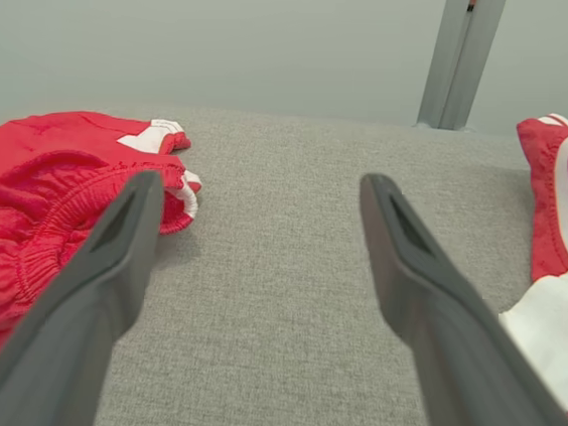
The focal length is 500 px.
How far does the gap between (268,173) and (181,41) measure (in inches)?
17.02

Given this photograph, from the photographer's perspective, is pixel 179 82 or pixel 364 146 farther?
pixel 179 82

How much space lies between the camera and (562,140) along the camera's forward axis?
32.1cm

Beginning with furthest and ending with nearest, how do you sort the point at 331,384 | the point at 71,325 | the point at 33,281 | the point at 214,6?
the point at 214,6, the point at 331,384, the point at 33,281, the point at 71,325

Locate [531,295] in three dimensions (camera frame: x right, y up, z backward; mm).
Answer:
(122, -40, -258)

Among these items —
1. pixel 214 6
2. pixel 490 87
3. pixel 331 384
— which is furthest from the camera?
pixel 490 87

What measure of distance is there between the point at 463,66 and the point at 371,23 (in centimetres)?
15.1

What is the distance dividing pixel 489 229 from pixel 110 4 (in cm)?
59.9

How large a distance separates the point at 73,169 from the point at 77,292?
199 millimetres

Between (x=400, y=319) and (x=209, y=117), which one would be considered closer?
(x=400, y=319)

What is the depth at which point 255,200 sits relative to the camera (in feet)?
1.07

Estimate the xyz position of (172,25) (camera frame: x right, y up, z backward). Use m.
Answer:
(-0.163, 0.274, -0.683)

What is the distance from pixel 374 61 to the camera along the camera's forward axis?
0.71 meters

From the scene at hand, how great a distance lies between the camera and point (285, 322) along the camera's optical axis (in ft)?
0.83

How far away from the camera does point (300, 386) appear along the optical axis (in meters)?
0.23

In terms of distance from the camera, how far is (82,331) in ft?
0.23

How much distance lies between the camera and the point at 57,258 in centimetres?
22.9

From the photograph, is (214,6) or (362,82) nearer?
(214,6)

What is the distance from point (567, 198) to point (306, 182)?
0.16 meters

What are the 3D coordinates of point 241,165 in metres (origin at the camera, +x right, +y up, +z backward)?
(-0.032, 0.036, -0.363)

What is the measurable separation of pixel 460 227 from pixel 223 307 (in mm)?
165

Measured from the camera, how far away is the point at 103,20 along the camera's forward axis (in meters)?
0.68

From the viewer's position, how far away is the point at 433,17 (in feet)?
2.20
